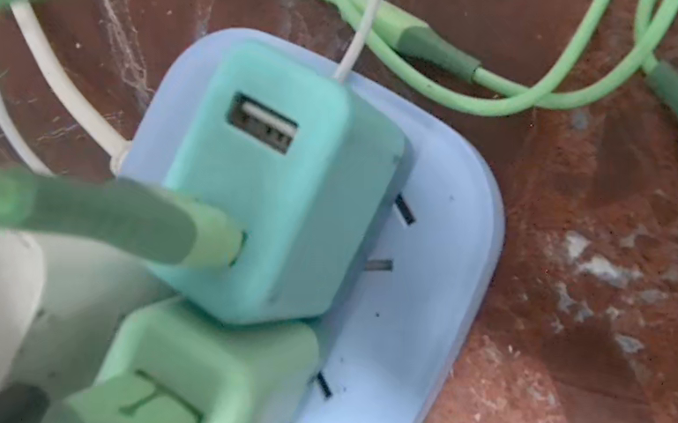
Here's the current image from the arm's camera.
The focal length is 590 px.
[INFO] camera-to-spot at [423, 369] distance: 13.2 centimeters
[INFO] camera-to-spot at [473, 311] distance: 13.6 centimeters
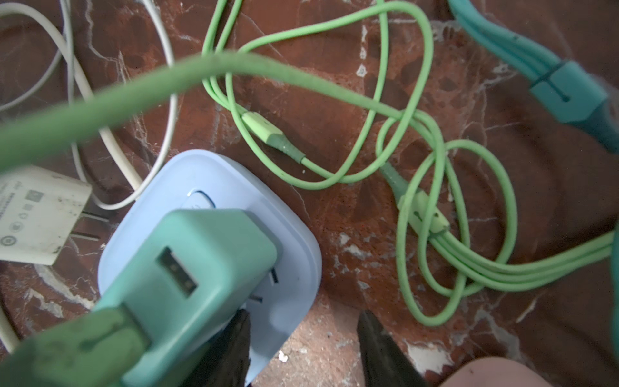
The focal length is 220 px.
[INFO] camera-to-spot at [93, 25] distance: 15.7 centimeters
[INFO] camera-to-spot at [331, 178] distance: 11.1 centimeters
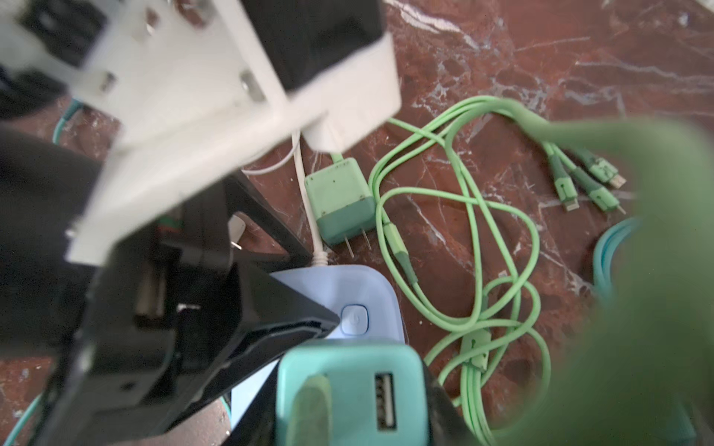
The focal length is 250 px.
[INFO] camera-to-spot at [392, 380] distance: 6.7 centimeters
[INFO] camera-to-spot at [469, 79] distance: 21.5 centimeters
